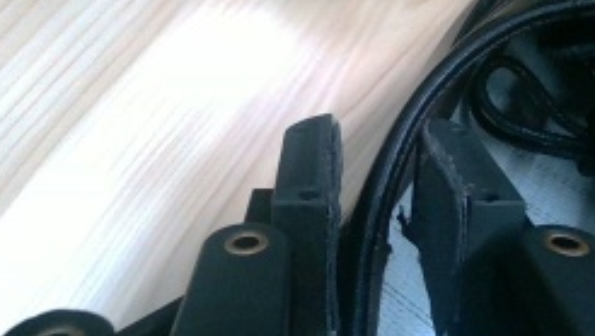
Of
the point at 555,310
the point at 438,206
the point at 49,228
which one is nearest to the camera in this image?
the point at 555,310

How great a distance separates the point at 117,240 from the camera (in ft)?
0.566

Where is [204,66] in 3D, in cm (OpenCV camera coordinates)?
(-3.4, -3.7, 19.3)

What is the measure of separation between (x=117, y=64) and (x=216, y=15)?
41 mm

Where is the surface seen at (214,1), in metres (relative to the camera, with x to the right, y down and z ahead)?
(-0.032, -0.064, 0.202)

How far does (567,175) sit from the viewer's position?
0.175 metres

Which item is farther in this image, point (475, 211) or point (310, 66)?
point (310, 66)

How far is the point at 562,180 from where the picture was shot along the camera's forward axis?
17.5 centimetres

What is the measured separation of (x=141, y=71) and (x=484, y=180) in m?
0.145

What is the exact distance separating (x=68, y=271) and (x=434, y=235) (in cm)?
12.6

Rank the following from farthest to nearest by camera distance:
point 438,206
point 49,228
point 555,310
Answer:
point 49,228
point 438,206
point 555,310

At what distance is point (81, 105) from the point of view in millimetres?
188

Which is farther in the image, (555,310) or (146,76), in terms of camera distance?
(146,76)

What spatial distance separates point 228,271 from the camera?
0.229 feet

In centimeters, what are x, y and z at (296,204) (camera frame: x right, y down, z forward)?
(0.0, 0.5, 8.1)

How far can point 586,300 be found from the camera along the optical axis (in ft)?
0.201

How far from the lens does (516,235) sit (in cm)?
7.6

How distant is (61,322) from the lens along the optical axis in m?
0.065

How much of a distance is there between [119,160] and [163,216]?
0.025 m

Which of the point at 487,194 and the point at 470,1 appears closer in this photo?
the point at 487,194

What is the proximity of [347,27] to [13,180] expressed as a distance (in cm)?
12.8

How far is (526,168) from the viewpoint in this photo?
176 mm

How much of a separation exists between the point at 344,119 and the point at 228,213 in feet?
0.172
